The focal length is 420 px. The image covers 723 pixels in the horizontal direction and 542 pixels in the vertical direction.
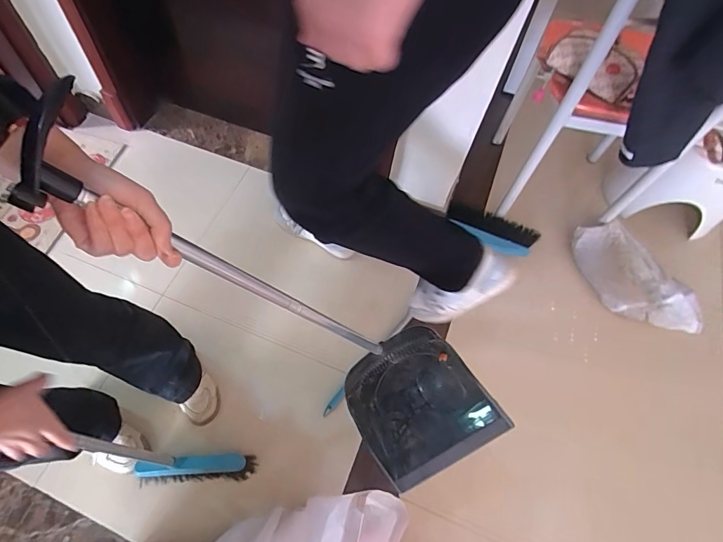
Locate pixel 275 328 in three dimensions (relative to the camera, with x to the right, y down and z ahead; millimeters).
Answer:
(-236, 156, 1109)

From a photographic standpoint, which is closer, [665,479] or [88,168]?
[88,168]

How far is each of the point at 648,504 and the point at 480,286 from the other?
58.7 centimetres

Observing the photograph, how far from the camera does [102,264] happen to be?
1128 mm

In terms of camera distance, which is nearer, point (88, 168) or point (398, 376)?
point (88, 168)

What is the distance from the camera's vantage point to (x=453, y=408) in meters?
0.759

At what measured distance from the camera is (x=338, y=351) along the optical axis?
1091 mm

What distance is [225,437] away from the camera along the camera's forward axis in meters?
0.984

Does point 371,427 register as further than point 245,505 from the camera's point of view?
No

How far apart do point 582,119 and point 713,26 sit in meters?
0.345

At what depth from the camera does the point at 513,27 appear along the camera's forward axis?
71.9cm

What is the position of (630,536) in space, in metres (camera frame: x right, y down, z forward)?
(0.562, 0.561, 0.935)

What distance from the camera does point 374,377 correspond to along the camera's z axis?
857mm

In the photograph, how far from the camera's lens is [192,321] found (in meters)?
1.100

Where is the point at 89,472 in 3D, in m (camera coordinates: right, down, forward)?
(-0.613, 0.455, 0.877)

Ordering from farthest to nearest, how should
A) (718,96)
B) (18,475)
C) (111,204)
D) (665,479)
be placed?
1. (665,479)
2. (18,475)
3. (718,96)
4. (111,204)

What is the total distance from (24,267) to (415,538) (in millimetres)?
927

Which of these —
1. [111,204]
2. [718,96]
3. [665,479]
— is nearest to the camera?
[111,204]

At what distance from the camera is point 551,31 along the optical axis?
125.2 centimetres

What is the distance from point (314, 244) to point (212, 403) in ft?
1.755

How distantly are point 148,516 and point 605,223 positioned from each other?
1.397m

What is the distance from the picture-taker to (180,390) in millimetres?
922

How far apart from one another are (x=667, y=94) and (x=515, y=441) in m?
0.785
